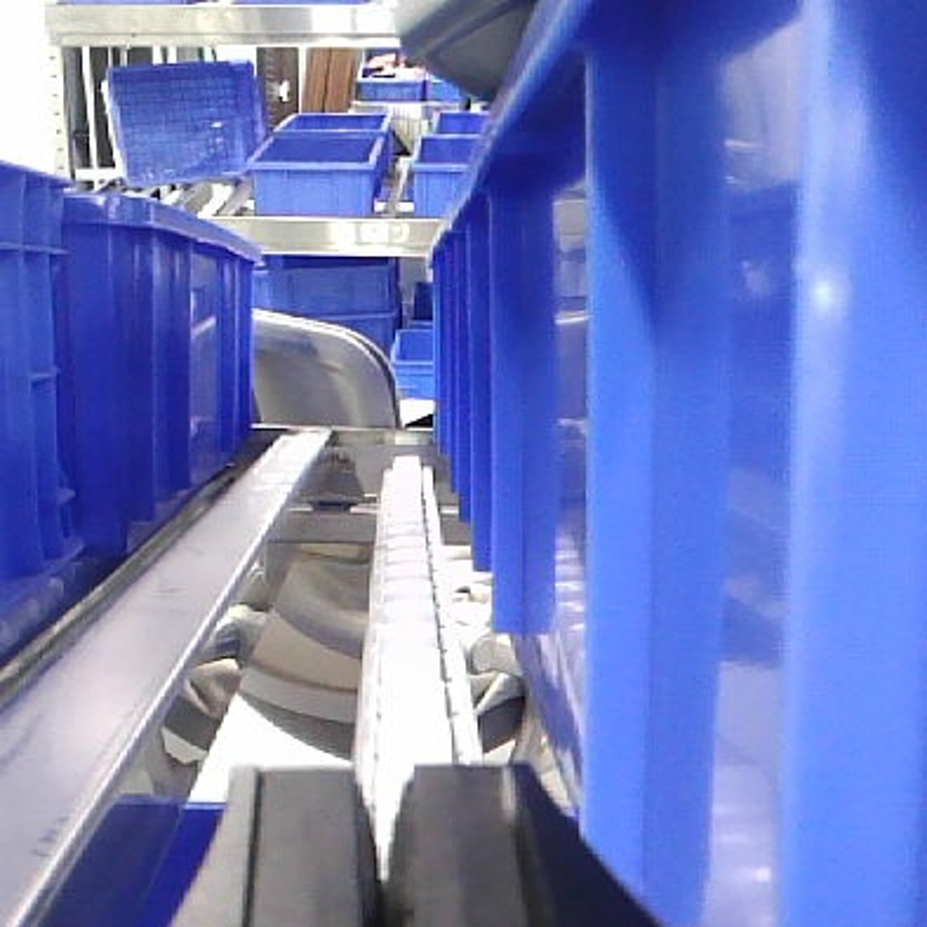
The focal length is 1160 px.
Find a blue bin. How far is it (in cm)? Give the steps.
Location: (154, 288)
Endpoints: (147, 532), (161, 205)
Size in the image = sqrt((161 - 147)^2 + (532 - 205)^2) = 327 px
True size ≈ 17.0 cm
Depth = focal length * true size / size in the image = 1160 * 17.0 / 327 = 60.3 cm
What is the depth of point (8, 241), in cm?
41.9
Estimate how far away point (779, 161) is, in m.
0.16
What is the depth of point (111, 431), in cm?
55.8
